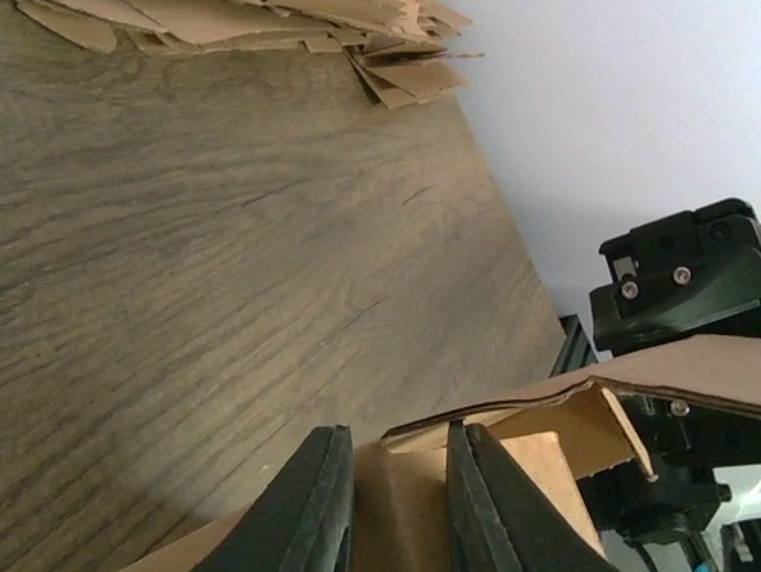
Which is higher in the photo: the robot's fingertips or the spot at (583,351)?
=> The spot at (583,351) is higher in the photo.
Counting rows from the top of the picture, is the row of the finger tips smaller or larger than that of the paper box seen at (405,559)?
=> The row number is smaller for the finger tips.
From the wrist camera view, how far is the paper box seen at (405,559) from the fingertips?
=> 0.6 in in a straight line.
